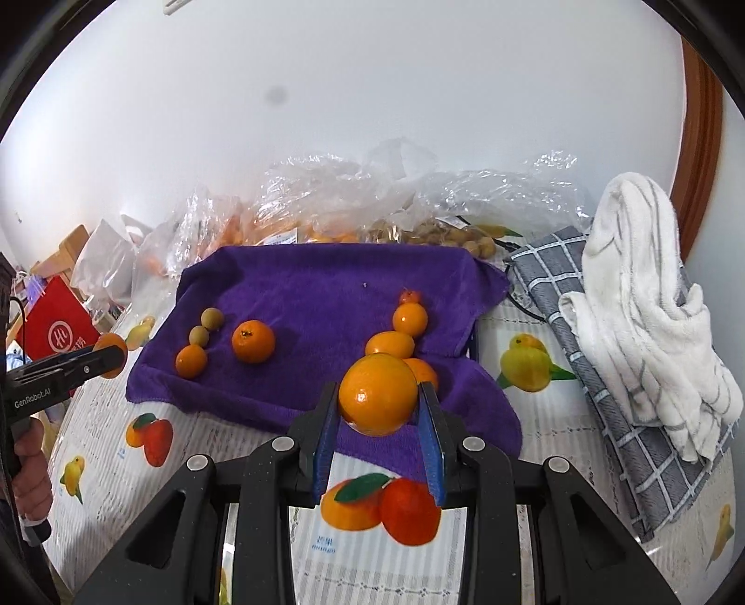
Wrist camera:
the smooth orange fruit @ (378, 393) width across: 29mm
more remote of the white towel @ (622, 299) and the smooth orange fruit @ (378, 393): the white towel
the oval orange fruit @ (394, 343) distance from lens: 227mm
